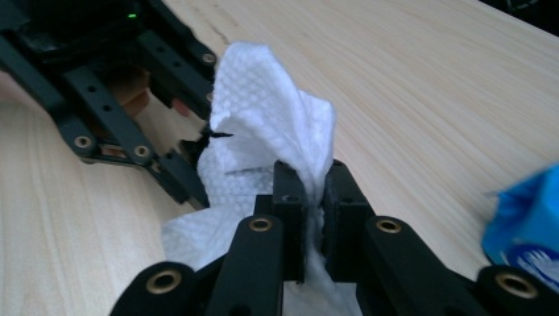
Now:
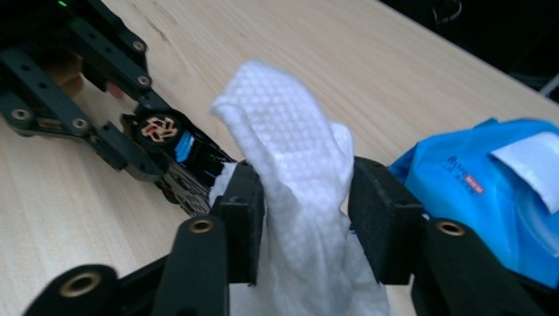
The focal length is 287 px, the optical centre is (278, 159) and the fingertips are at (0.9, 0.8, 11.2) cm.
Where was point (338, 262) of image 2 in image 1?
out of view
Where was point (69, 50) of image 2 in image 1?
[137, 66]
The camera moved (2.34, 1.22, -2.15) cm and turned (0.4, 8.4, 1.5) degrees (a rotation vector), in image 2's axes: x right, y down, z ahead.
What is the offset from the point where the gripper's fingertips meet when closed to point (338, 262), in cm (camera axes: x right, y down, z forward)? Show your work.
Same point in image 1: out of view, so can't triangulate
Depth by eye: about 9.2 cm
Right of the camera = (x - centre x) * depth / focal length = (338 - 278) * 9.2 / 287 = 1.9 cm
Down from the camera = (y - centre y) * depth / focal length = (262 - 159) * 9.2 / 287 = 3.3 cm
Offset = (right, down, depth) - fingertips = (1.9, 3.3, 9.2) - (0.9, 0.8, 11.2) = (1.0, 2.5, -2.0) cm
Between the fingers? no
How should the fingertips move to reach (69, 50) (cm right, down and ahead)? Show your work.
Same point in image 1: (137, 66)
Lens distortion: small, but the point shifts too little to triangulate reliably
Depth by eye: about 18.0 cm
Right of the camera: about -13.3 cm
Down from the camera: about -6.9 cm
Offset = (right, down, depth) - fingertips = (-13.3, -6.9, 18.0) - (0.9, 0.8, 11.2) = (-14.2, -7.7, 6.8) cm
Between the fingers? no
